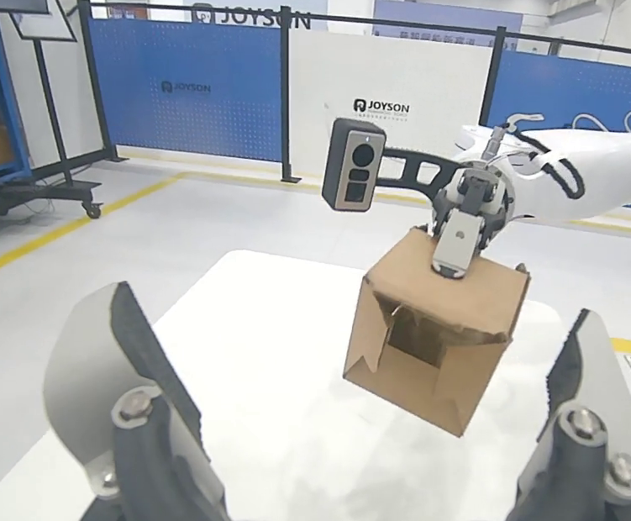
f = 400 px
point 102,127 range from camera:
358cm
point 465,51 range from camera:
264cm
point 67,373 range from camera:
9cm
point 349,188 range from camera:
32cm
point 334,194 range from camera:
32cm
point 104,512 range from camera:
8cm
